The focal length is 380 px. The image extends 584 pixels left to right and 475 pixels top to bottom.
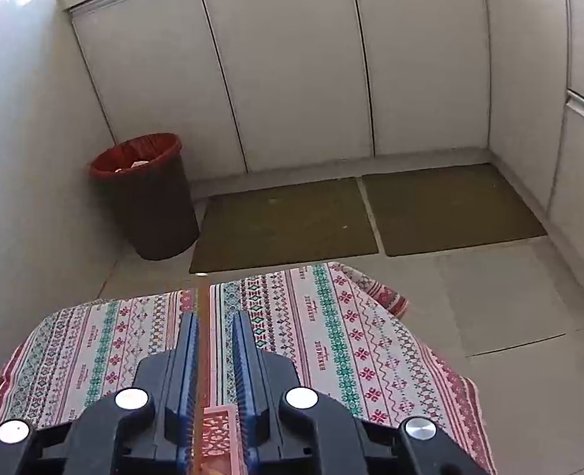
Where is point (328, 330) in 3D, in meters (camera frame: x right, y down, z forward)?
(0.047, 0.112, 0.458)

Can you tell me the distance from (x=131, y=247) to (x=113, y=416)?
114.2 centimetres

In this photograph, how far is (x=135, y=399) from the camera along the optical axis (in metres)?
0.07

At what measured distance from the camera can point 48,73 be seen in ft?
2.49

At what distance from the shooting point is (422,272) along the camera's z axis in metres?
0.87

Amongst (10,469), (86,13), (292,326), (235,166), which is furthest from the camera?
(235,166)

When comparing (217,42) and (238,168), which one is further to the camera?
(238,168)

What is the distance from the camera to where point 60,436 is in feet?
0.20

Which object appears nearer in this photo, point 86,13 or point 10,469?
point 10,469

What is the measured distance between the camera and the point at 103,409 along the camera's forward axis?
6.7cm

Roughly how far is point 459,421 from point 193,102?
101.7cm

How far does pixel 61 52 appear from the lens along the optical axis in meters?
0.82

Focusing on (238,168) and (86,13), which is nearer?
(86,13)

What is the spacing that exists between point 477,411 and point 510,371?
1.134 ft

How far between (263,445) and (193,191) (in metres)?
1.23

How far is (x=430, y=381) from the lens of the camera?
38.4 cm

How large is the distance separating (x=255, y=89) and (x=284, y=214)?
373 mm

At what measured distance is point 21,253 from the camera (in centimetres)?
65.0

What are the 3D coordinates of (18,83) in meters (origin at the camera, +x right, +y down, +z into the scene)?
(-0.598, -0.354, 0.651)

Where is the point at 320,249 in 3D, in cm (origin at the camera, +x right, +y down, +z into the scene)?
(7.5, 3.0, 99.3)

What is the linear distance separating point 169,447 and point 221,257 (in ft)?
3.17

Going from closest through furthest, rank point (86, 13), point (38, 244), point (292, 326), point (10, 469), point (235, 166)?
point (10, 469), point (292, 326), point (38, 244), point (86, 13), point (235, 166)

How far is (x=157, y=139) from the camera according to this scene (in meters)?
1.03
